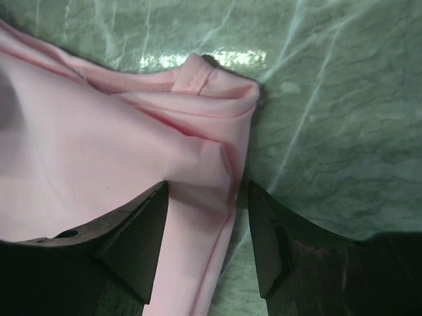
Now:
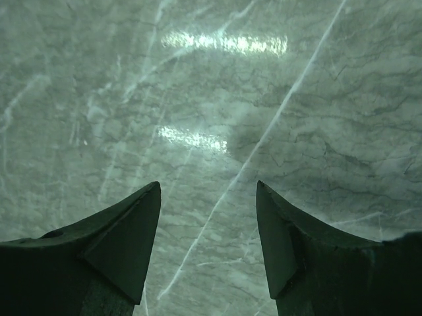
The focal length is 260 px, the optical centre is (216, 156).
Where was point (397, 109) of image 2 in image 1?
[377, 212]
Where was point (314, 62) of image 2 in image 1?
[286, 167]
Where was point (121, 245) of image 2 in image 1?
on the gripper
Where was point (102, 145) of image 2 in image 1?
hidden
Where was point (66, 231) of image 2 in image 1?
on the gripper
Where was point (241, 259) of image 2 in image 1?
out of view
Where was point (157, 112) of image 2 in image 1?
hidden
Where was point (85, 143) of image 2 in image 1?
hidden
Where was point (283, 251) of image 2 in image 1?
on the gripper
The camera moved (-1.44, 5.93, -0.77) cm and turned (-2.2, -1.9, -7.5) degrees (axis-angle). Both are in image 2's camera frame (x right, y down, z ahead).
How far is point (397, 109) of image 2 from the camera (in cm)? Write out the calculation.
Same point in image 1: (377, 212)
Lens distortion: small
Corrected for the turn = (377, 212) rotated by (2.2, 1.9, 7.5) degrees = (379, 224)
Disparity in y = 224 - 109 = 115 px
Pixels from centre = 224 - 156 = 68 px
Depth = (focal length * move down - pixels from centre * move ahead) / disparity = (260 * 5.93 - 68 * (-0.77)) / 115 = (1541.8 - (-52.36)) / 115 = 1594.16 / 115 = 13.9 cm
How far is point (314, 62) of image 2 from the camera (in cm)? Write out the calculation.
Same point in image 1: (286, 167)
Lens distortion: small
Corrected for the turn = (286, 167) rotated by (2.2, 1.9, 7.5) degrees = (294, 167)
Disparity in y = 167 - 62 = 105 px
Pixels from centre = 167 - 156 = 11 px
Depth = (focal length * move down - pixels from centre * move ahead) / disparity = (260 * 5.93 - 11 * (-0.77)) / 105 = (1541.8 - (-8.47)) / 105 = 1550.27 / 105 = 14.8 cm
